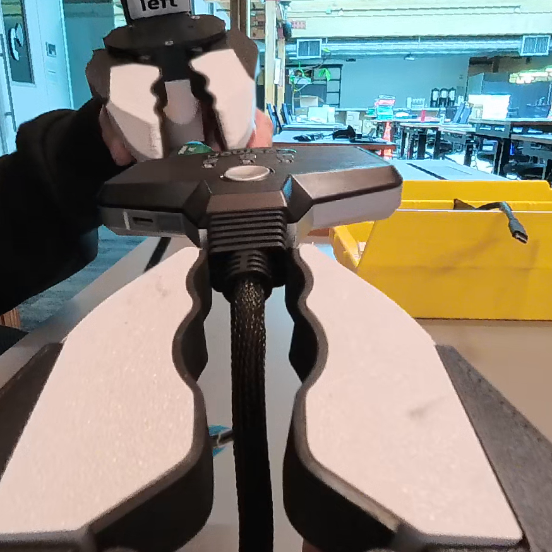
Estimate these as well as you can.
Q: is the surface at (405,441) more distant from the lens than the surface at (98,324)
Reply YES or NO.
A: NO.
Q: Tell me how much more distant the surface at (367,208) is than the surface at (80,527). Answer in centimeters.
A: 10.3
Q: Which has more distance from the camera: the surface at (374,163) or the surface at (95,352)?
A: surface at (374,163)
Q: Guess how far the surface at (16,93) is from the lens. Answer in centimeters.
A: 438.2
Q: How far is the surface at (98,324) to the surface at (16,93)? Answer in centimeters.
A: 510.7
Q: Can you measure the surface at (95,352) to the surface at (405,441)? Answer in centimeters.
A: 5.5
